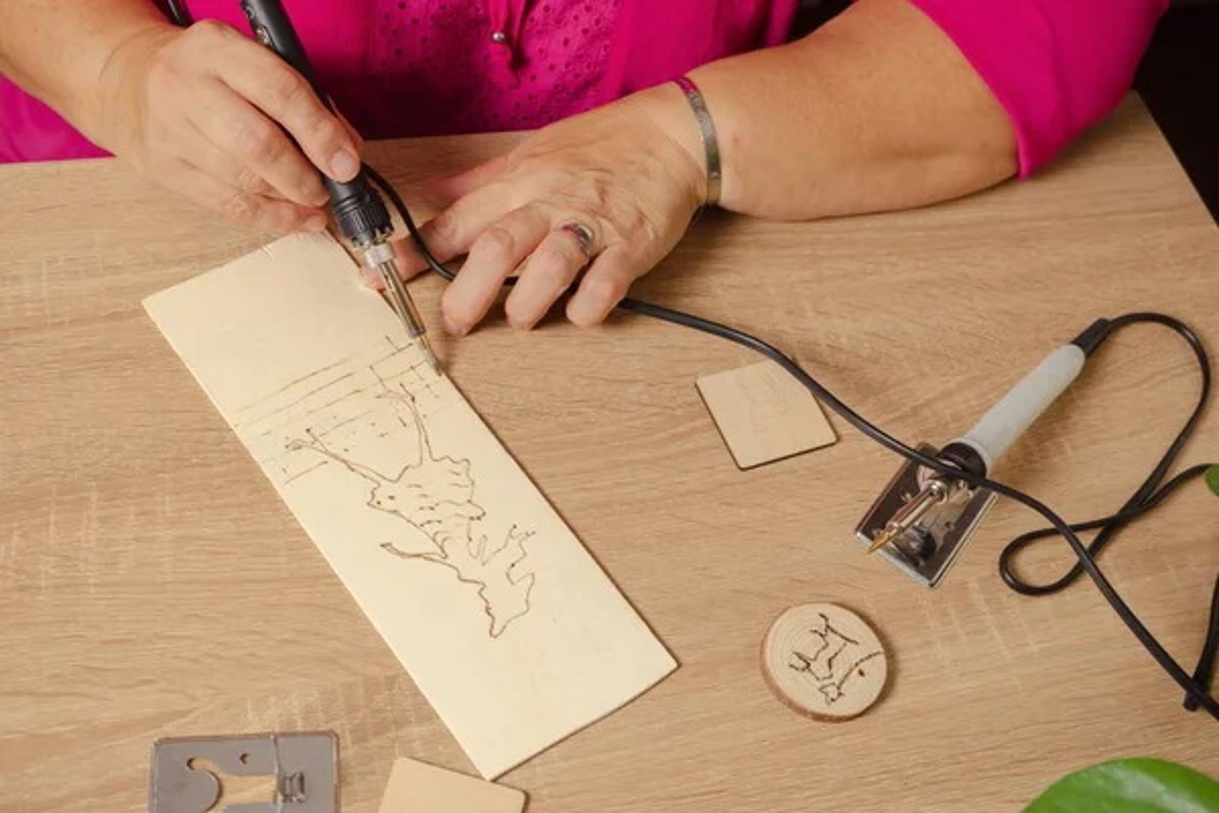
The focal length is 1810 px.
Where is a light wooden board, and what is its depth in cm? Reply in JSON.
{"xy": [411, 501], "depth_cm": 89.1}
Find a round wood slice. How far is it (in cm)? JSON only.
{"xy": [823, 661], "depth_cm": 86.2}
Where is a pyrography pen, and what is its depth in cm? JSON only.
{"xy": [992, 435], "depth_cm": 92.4}
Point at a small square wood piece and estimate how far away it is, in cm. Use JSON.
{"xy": [764, 413], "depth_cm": 94.3}
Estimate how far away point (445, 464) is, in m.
0.91
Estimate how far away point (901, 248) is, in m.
1.03
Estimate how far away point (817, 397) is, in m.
0.95
